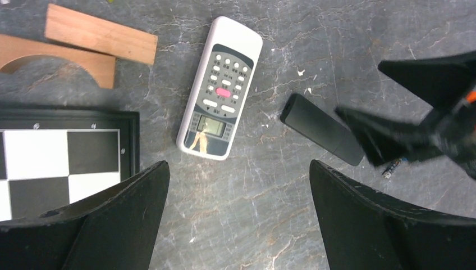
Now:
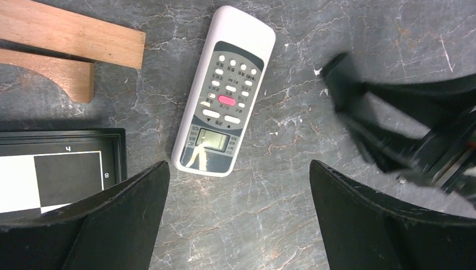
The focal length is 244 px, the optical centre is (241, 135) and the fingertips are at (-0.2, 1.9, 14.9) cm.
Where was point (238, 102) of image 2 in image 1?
[233, 94]
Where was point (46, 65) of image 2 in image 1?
[82, 58]
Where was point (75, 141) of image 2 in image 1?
[99, 120]
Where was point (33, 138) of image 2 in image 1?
[67, 116]
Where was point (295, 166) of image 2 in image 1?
[285, 157]
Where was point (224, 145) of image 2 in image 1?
[221, 131]
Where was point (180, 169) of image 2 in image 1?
[184, 150]
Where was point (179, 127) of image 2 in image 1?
[183, 114]
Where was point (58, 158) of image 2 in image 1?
[85, 134]
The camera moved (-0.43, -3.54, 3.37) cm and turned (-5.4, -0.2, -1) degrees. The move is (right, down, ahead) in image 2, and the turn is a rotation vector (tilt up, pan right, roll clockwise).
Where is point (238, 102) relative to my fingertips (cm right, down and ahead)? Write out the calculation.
Same point in image 1: (233, 94)
Lens distortion: small
Without the rotation = (233, 94) rotated by (5.4, 0.2, 1) degrees = (235, 70)
Disparity in y = 70 − 102 = -32 px
Pixels from centre = 70 − 135 = -65 px
Depth = (focal length × move down − pixels from centre × move ahead) ÷ disparity = (244 × (-3.54) − (-65) × 3.37) ÷ (-32) = (-863.76 − (-219.05)) ÷ (-32) = -644.71 ÷ (-32) = 20.1 cm
Right of the camera = (x − centre x) × depth ÷ focal length = (238 − 241) × 20.1 ÷ 244 = -0.2 cm
Down from the camera = (y − centre y) × depth ÷ focal length = (102 − 135) × 20.1 ÷ 244 = -2.7 cm
Offset = (right, down, depth) − fingertips = (-0.2, -2.7, 20.1) − (-0.2, 1.9, 14.9) = (0.0, -4.6, 5.2) cm
Between the fingers? no
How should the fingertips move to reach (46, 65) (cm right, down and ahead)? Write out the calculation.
Same point in image 1: (82, 58)
Lens distortion: small
Without the rotation = (82, 58) rotated by (5.4, 0.2, 1) degrees = (79, 29)
Disparity in y = 29 − 65 = -36 px
Pixels from centre = 29 − 135 = -106 px
Depth = (focal length × move down − pixels from centre × move ahead) ÷ disparity = (244 × (-3.54) − (-106) × 3.37) ÷ (-36) = (-863.76 − (-357.22)) ÷ (-36) = -506.54 ÷ (-36) = 14.1 cm
Right of the camera ≈ -11.5 cm
Down from the camera ≈ -4.1 cm
Offset = (right, down, depth) − fingertips = (-11.5, -4.1, 14.1) − (-0.2, 1.9, 14.9) = (-11.3, -6.0, -0.8) cm
Between the fingers? no
